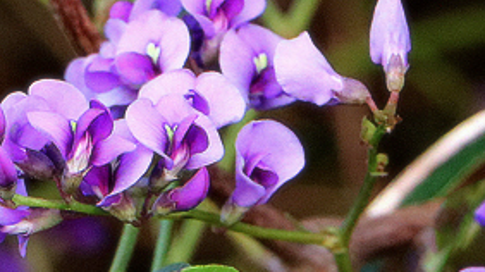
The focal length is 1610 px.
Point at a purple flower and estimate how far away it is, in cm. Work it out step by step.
Location: (262, 166)
Endpoints: (229, 222), (284, 126)
Size in pixels = sqrt((284 - 229)^2 + (222 - 126)^2) = 111 px
Actual size ≈ 1.0 cm
Distance from the camera = focal length * actual size / size in pixels = 1610 * 1.0 / 111 = 14.5 cm
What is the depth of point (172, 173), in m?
0.144
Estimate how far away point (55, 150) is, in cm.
14.7
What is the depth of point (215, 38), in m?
0.156
